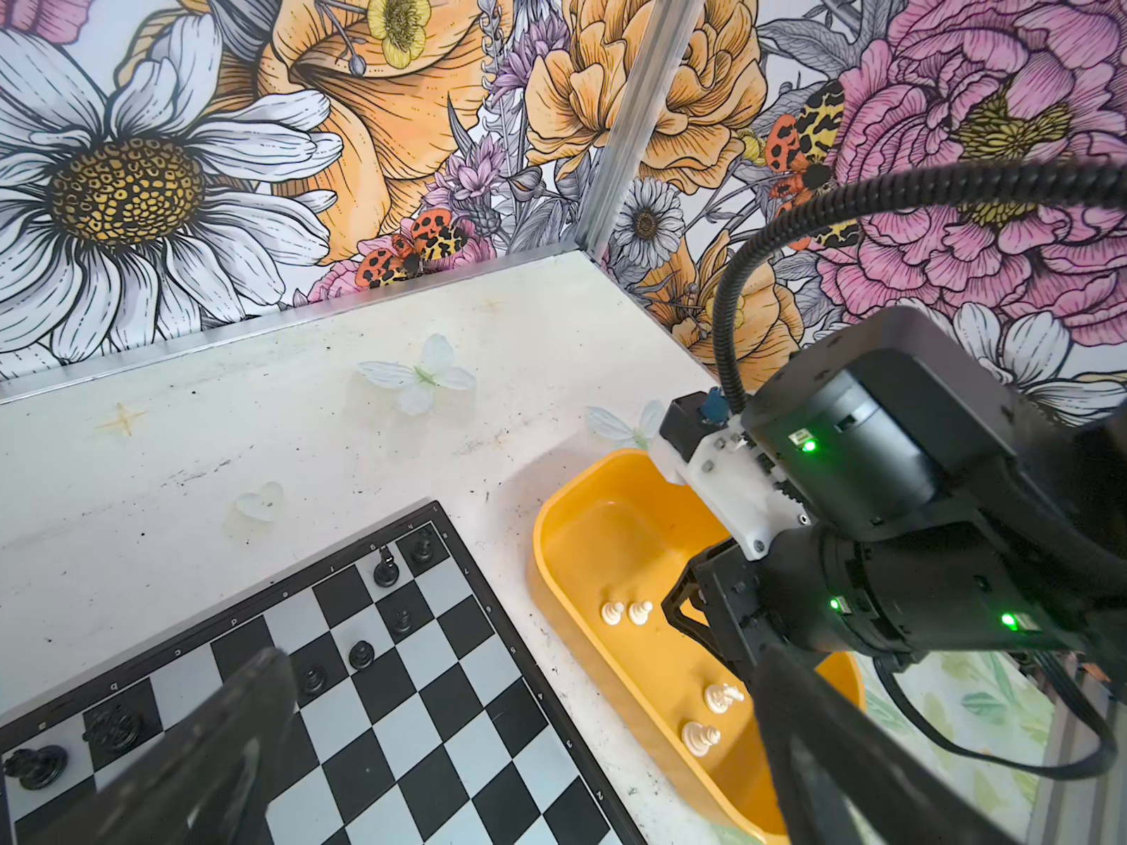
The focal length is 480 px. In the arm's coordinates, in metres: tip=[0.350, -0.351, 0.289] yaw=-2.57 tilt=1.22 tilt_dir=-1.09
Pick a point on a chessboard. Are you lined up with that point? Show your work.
Chessboard: at (433, 749)
Where the gripper would land if lowered straight down: (419, 812)
Gap right in the picture ≈ 0.005 m
Gap up in the picture ≈ 0.029 m
Picture right, in the arm's axes = (cos(yaw), sin(yaw)) = (cos(-2.57), sin(-2.57)) = (-0.841, -0.541)
Picture up, in the arm's axes = (-sin(yaw), cos(yaw)) = (0.541, -0.841)
Move = gap right × picture right + gap up × picture up = 0.005 × (-0.841, -0.541) + 0.029 × (0.541, -0.841) = (0.011, -0.027) m
Goal = tip + move = (0.350, -0.351) + (0.011, -0.027) = (0.361, -0.378) m
Distance to move = √(0.011² + (-0.027)²) = 0.029 m
Lined up (within 0.02 m)? 0.029 ≥ 0.02, so no
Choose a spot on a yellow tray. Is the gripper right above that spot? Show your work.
Yellow tray: at (621, 529)
Where the gripper would land if lowered straight down: (419, 812)
Gap right in the picture ≈ 0.159 m
Gap up in the picture ≈ 0.194 m
Picture right, in the arm's axes = (cos(yaw), sin(yaw)) = (cos(-2.57), sin(-2.57)) = (-0.841, -0.541)
Picture up, in the arm's axes = (-sin(yaw), cos(yaw)) = (0.541, -0.841)
Move = gap right × picture right + gap up × picture up = 0.159 × (-0.841, -0.541) + 0.194 × (0.541, -0.841) = (-0.029, -0.249) m
Goal = tip + move = (0.350, -0.351) + (-0.029, -0.249) = (0.321, -0.600) m
Distance to move = √((-0.029)² + (-0.249)²) = 0.251 m
Lined up (within 0.02 m)? 0.251 ≥ 0.02, so no
